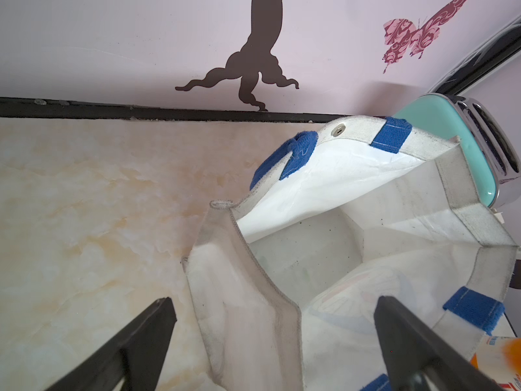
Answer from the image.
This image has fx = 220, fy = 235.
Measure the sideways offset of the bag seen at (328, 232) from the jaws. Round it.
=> From here, 11 centimetres right.
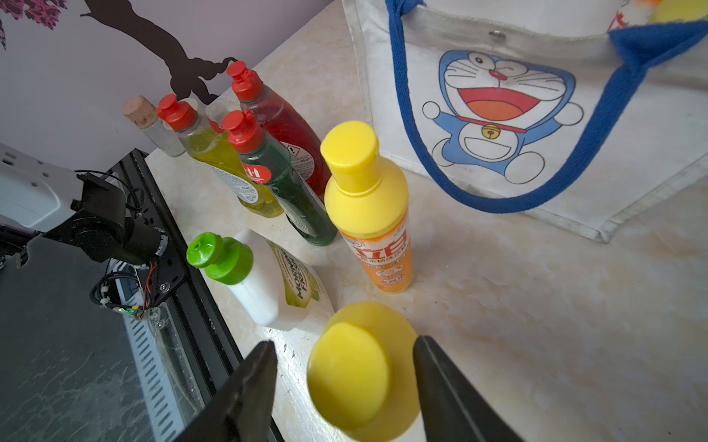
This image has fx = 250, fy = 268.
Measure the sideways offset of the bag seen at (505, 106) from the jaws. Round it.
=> From here, 16 centimetres right.
